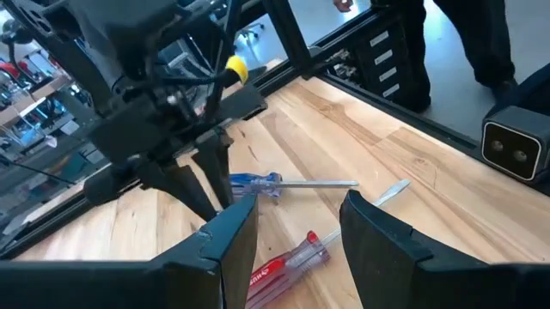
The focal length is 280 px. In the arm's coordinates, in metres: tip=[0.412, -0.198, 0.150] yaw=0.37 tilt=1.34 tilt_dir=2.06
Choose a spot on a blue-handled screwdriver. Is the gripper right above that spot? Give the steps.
Blue-handled screwdriver: pixel (259, 182)
Where the gripper would land: below the picture
Offset right in the picture ~ -0.094 m
Offset up in the picture ~ 0.189 m
Picture right, in the arm's axes = (cos(yaw), sin(yaw)) = (cos(0.37), sin(0.37)) = (0.932, 0.362)
Picture up, in the arm's axes = (-sin(yaw), cos(yaw)) = (-0.362, 0.932)
Move = offset right * picture right + offset up * picture up = -0.094 * (0.932, 0.362) + 0.189 * (-0.362, 0.932) = (-0.156, 0.142) m
New position = tip + move = (0.412, -0.198) + (-0.156, 0.142) = (0.256, -0.056) m
Length of the move = sqrt((-0.156)**2 + 0.142**2) = 0.211 m
Lined up (within 0.02 m)? 0.211 >= 0.02, so no
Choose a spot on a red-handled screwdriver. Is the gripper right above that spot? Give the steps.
Red-handled screwdriver: pixel (288, 261)
Where the gripper would land: below the picture
Offset right in the picture ~ -0.062 m
Offset up in the picture ~ 0.070 m
Picture right, in the arm's axes = (cos(yaw), sin(yaw)) = (cos(0.37), sin(0.37)) = (0.932, 0.362)
Picture up, in the arm's axes = (-sin(yaw), cos(yaw)) = (-0.362, 0.932)
Move = offset right * picture right + offset up * picture up = -0.062 * (0.932, 0.362) + 0.070 * (-0.362, 0.932) = (-0.083, 0.043) m
New position = tip + move = (0.412, -0.198) + (-0.083, 0.043) = (0.329, -0.155) m
Length of the move = sqrt((-0.083)**2 + 0.043**2) = 0.093 m
Lined up (within 0.02 m)? 0.093 >= 0.02, so no
